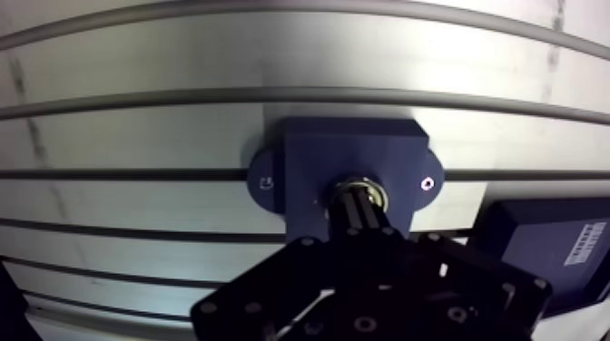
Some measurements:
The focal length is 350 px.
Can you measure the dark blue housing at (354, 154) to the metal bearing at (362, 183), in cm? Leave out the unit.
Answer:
1.6
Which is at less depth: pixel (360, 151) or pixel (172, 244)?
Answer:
pixel (360, 151)
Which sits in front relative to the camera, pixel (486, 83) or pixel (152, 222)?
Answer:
pixel (486, 83)
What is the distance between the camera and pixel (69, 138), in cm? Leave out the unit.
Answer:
19.5
